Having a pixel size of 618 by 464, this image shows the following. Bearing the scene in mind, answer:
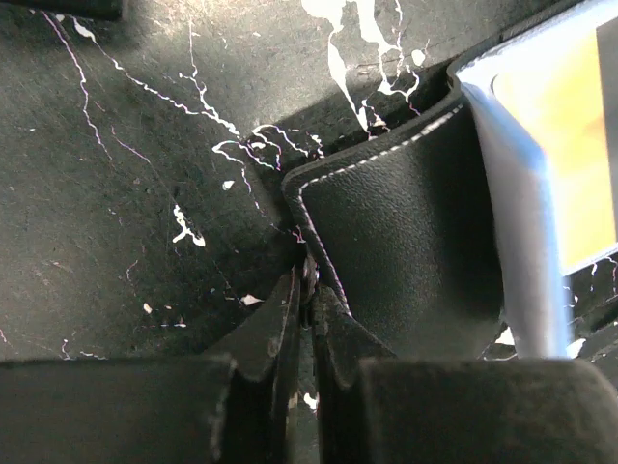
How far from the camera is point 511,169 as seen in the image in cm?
11.9

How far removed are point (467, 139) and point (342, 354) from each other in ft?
0.283

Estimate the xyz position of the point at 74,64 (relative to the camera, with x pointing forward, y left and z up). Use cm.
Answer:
(11.0, 6.2, 4.4)

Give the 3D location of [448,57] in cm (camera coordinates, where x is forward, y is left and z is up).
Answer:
(13.4, -4.5, 5.6)

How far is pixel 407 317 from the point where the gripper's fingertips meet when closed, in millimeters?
40

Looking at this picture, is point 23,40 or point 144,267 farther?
point 144,267

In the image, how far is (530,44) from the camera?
0.422ft

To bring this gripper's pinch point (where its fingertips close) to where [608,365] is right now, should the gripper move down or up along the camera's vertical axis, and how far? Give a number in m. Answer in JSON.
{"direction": "down", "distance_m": 0.053}

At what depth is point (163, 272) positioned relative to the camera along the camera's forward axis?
0.137m

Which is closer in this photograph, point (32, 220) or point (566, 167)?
point (32, 220)

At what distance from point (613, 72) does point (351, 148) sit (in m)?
0.088

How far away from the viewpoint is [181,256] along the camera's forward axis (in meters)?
0.137

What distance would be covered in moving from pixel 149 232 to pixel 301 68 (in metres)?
0.069

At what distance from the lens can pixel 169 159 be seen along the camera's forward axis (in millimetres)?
125

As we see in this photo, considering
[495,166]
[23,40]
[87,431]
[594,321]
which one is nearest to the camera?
[87,431]

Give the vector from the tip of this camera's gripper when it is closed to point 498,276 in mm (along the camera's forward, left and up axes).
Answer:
(6, -72, 2)

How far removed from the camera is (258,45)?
11.9cm

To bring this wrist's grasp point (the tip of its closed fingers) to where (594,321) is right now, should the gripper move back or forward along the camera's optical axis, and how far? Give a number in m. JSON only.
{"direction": "forward", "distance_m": 0.058}

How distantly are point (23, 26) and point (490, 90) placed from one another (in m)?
0.130

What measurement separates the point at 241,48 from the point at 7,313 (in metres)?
0.109

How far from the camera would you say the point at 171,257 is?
136 mm

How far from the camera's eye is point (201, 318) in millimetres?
147

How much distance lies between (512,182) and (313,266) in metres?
0.067

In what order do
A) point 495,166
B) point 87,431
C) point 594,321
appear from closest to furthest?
point 87,431 < point 495,166 < point 594,321

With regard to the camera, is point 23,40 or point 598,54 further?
point 598,54

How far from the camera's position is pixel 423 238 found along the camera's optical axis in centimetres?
14.1

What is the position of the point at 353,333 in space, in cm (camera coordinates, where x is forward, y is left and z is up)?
(9.2, -1.0, -2.2)
